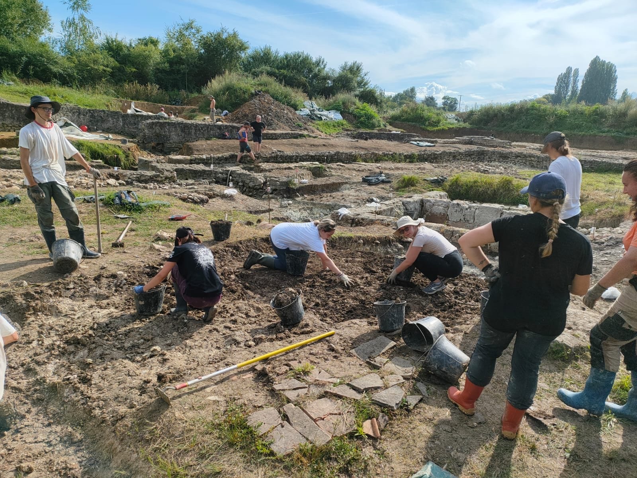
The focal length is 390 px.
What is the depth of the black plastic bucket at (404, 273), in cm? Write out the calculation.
Endpoints: (404, 255), (404, 282)
True size ≈ 35.6 cm
Apparent size = 282 − 255 = 27 px
Depth = focal length × true size ÷ apparent size = 390 × 35.6 ÷ 27 = 514.2 cm
